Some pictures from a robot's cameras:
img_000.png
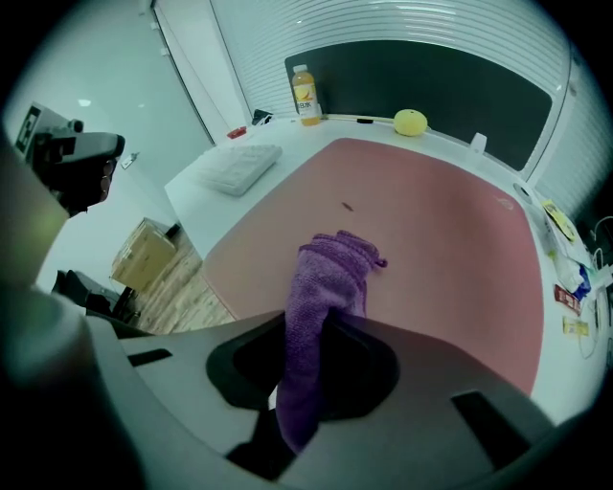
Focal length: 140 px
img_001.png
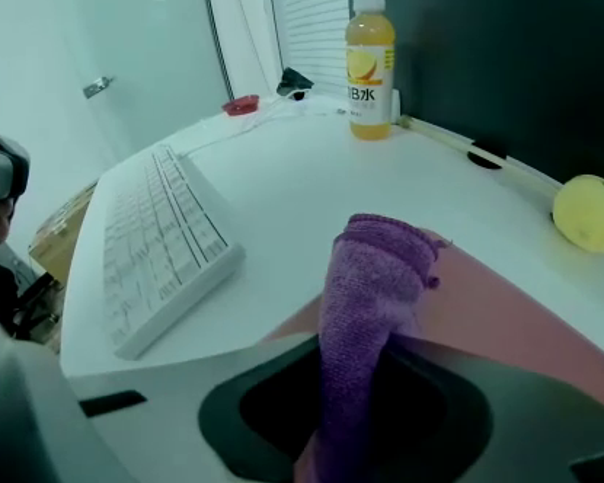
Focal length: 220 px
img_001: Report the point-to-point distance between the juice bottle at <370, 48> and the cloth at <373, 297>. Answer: 11.4in
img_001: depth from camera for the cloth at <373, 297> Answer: 3.3in
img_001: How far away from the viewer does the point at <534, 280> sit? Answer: 4.6in
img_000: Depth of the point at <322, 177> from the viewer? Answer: 8.7in
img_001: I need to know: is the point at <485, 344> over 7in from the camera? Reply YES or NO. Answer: NO
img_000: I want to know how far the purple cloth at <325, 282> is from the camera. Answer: 3.5in
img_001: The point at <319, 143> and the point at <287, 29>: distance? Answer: 18.3in
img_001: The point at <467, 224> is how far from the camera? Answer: 6.7in
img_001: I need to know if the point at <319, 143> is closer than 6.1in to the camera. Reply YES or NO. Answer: NO
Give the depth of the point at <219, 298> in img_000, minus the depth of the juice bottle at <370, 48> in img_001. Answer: -2.5in
